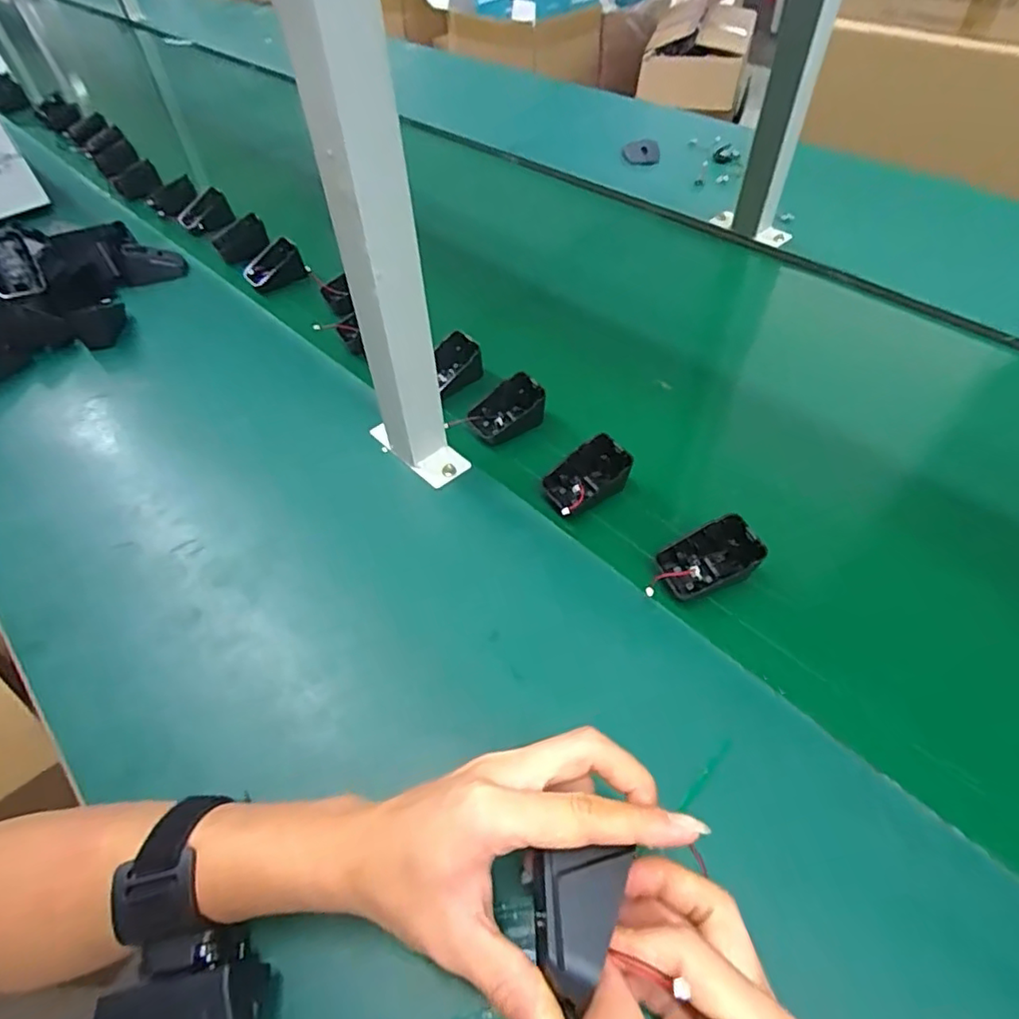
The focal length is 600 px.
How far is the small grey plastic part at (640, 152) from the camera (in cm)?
102.5
